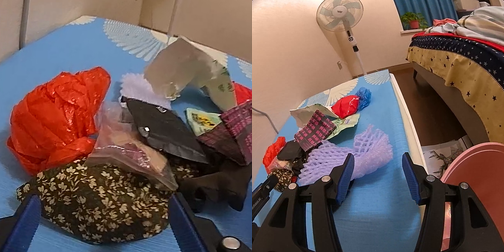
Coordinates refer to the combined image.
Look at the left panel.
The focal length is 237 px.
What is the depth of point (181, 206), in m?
0.099
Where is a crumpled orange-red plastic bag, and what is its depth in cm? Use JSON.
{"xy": [55, 120], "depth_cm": 15.3}
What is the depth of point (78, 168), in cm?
14.2
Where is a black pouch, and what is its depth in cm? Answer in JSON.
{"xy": [162, 127], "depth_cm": 18.0}
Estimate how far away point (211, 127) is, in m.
0.246
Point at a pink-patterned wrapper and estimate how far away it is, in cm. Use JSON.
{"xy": [247, 131], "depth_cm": 18.4}
